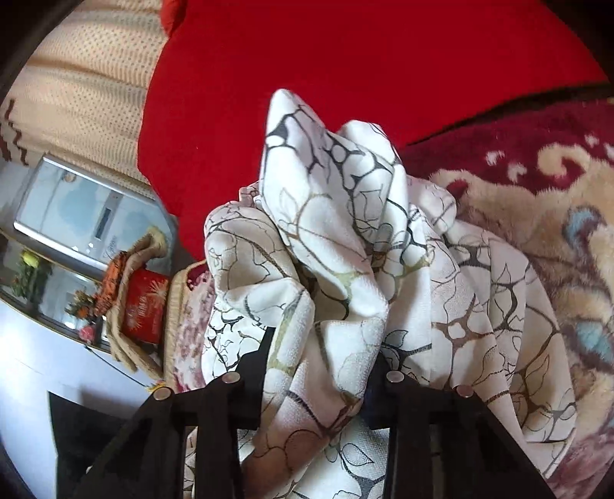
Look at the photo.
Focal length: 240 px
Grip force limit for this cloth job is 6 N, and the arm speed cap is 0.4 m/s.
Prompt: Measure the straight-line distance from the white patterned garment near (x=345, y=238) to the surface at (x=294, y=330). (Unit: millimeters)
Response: About 36 mm.

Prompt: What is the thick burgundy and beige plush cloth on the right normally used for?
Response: Keeping warm or covering a bed or sofa.

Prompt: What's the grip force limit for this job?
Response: 6 N

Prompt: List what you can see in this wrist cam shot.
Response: A black gripper, white patterned cloth, a plain red cloth, a burgundy and beige plush cloth, cream textured fabric, and a glass-fronted cabinet with flowers near it.

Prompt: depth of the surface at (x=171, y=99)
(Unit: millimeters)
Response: About 362 mm.

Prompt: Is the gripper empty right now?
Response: No, it's holding fabric.

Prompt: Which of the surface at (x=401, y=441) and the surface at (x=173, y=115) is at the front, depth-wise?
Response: The surface at (x=401, y=441).

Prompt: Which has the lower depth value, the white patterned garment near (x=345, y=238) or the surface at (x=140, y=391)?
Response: The white patterned garment near (x=345, y=238).

